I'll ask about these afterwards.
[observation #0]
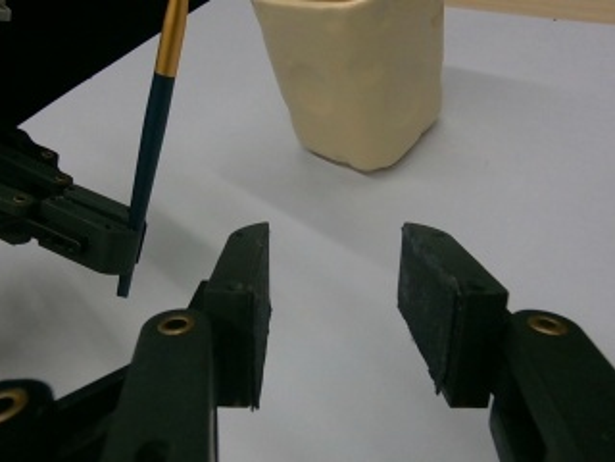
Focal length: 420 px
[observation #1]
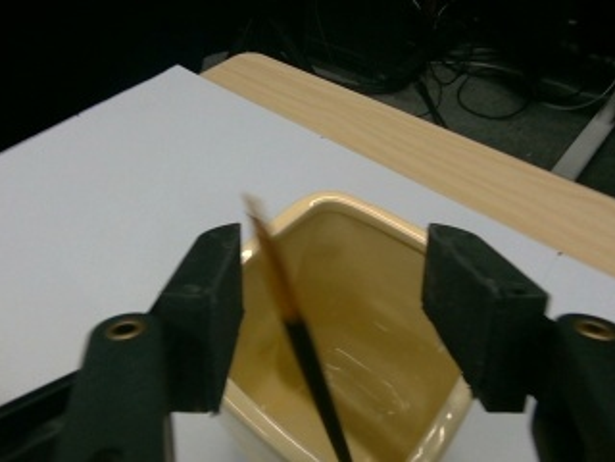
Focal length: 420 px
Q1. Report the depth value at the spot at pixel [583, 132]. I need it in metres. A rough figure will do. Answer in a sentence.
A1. Judging by eye, the spot at pixel [583, 132] is 1.33m from the camera.

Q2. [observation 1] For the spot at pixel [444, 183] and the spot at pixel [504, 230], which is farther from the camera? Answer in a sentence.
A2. In terms of distance to the camera, between the spot at pixel [444, 183] and the spot at pixel [504, 230] the larger belongs to the spot at pixel [444, 183].

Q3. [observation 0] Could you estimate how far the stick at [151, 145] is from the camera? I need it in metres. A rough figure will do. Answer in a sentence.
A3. The z-distance from the camera to the stick at [151, 145] is 0.15m.

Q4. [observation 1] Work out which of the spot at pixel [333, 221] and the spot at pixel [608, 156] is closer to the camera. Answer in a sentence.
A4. Of the spot at pixel [333, 221] and the spot at pixel [608, 156], the shallower in depth is the spot at pixel [333, 221].

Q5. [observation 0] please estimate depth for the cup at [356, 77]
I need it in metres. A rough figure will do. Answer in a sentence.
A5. The range from the camera to the cup at [356, 77] is 0.21m.

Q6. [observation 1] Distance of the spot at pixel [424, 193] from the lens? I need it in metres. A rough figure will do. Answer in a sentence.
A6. The estimated depth of the spot at pixel [424, 193] from the camera is 0.31m.

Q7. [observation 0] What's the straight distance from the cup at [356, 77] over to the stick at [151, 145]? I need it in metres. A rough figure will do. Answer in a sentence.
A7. distance from the cup at [356, 77] to the stick at [151, 145] is roughly 0.11m

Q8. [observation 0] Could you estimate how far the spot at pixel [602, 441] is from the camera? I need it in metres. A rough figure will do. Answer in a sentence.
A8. The picture puts the spot at pixel [602, 441] at a depth of 0.05m.

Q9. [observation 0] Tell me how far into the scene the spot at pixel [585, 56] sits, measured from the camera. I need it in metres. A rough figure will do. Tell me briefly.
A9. The depth of the spot at pixel [585, 56] is 0.30m.

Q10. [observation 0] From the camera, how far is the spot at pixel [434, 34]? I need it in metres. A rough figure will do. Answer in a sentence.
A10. Looking through the camera, the spot at pixel [434, 34] is about 0.23m away.

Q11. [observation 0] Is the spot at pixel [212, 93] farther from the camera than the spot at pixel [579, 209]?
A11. Yes

